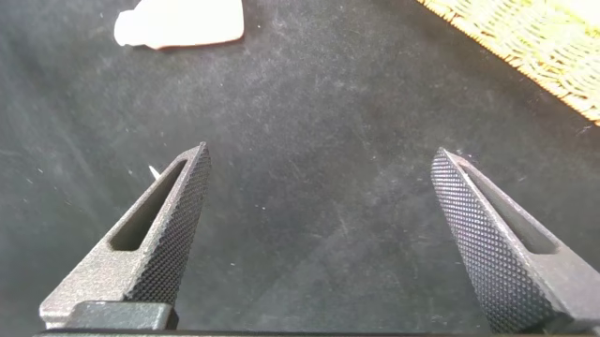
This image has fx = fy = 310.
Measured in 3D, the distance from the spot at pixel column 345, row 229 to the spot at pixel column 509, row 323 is 153 millimeters.
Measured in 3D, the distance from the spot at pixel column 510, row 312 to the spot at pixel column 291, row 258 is 165 millimeters.
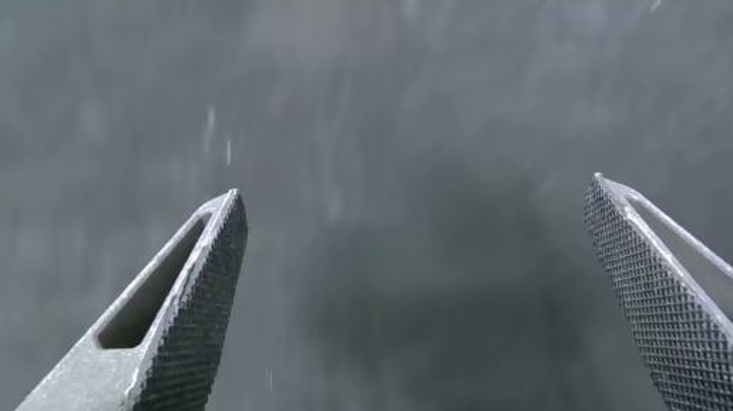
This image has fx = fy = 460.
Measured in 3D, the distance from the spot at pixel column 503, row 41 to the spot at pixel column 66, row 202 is 273 millimeters.
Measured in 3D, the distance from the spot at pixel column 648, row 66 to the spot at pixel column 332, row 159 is 209 millimeters.
